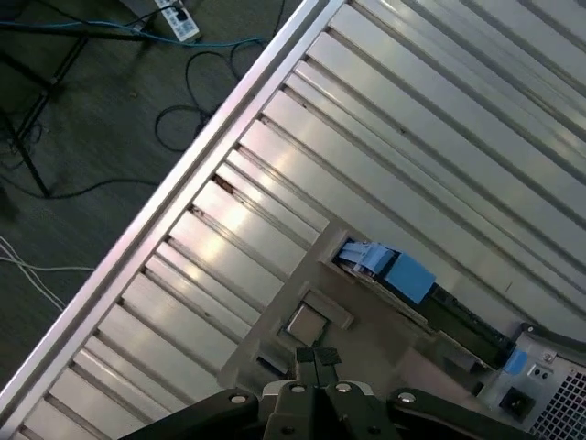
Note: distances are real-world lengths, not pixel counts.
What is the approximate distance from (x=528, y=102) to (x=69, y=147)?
1279 millimetres

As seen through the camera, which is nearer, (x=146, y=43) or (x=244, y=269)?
(x=244, y=269)

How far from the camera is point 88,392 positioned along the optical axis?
366mm

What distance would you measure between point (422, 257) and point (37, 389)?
417 mm

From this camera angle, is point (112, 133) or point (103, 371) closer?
point (103, 371)

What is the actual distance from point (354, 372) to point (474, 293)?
152 millimetres

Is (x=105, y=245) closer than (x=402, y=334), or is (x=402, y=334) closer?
(x=402, y=334)

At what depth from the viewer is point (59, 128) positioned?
1.189m

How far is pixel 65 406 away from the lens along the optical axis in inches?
14.48

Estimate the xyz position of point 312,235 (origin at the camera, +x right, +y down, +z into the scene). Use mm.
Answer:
(23, 11, 378)

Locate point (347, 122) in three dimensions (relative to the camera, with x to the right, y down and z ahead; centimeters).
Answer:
(6.0, -10.8, 38.5)

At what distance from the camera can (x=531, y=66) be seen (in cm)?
39.4

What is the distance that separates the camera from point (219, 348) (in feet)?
1.220

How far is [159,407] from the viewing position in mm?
367

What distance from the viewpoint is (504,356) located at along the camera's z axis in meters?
0.224

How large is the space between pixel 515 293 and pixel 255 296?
0.909 ft

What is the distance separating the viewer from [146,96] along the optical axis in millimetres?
1204
